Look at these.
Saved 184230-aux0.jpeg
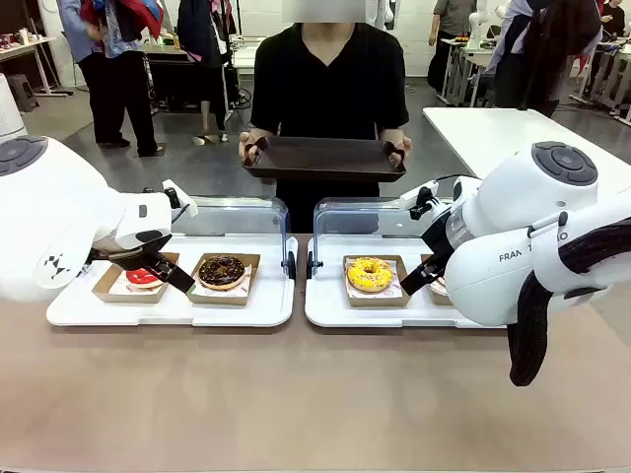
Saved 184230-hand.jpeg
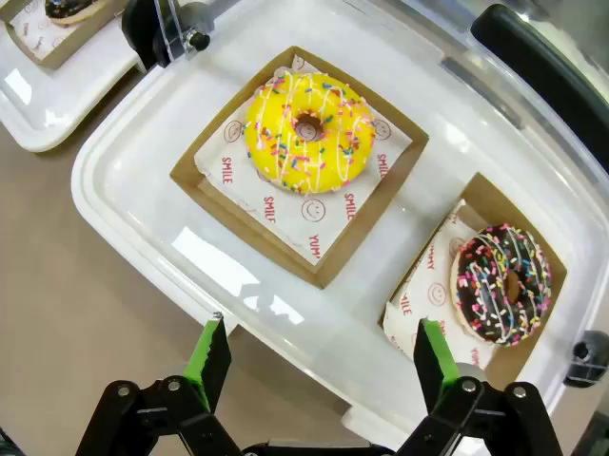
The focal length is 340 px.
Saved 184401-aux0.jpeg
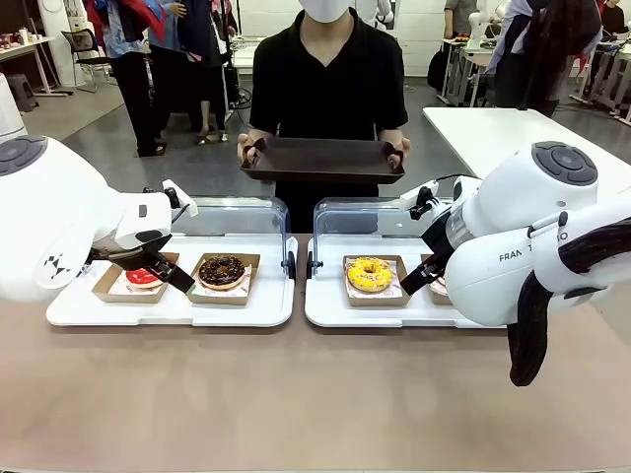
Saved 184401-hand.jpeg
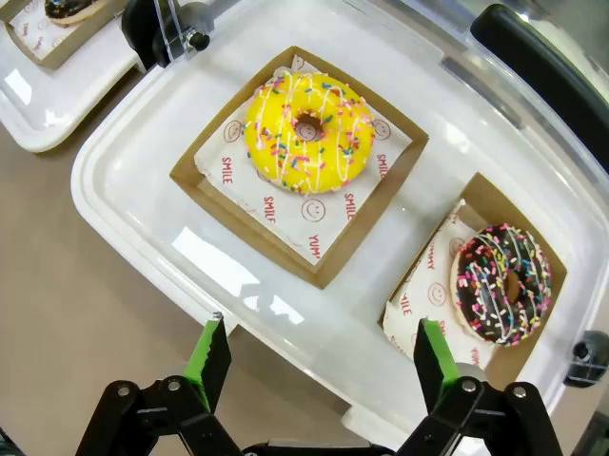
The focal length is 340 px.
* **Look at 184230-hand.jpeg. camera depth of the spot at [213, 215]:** 23.5cm.
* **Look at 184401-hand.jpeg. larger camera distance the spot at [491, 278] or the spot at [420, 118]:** The spot at [420, 118].
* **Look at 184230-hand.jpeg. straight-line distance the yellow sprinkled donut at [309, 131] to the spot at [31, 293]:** 26.6cm.
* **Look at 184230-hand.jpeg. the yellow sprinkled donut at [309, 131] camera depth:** 24.1cm.
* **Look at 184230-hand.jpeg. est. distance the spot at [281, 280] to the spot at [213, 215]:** 6.6cm.
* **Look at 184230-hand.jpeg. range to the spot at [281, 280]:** 24.3cm.
